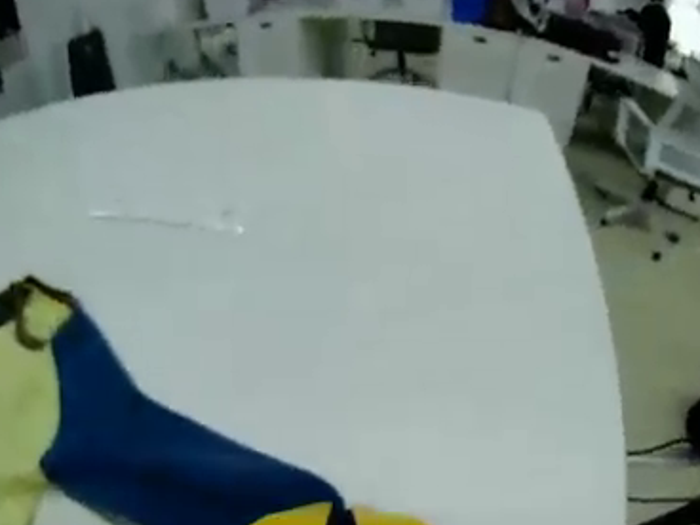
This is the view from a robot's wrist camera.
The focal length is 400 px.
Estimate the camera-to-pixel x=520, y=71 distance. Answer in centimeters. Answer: It's 185.6 cm away.
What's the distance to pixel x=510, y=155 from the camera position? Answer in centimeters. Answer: Approximately 66.6 cm.
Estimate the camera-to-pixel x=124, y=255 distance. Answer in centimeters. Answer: 47.2 cm from the camera.
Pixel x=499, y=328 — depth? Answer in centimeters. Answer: That's 38.5 cm.
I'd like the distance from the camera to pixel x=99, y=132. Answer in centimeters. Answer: I'd say 81.8 cm.
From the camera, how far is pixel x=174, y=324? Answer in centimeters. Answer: Its depth is about 38.9 cm.
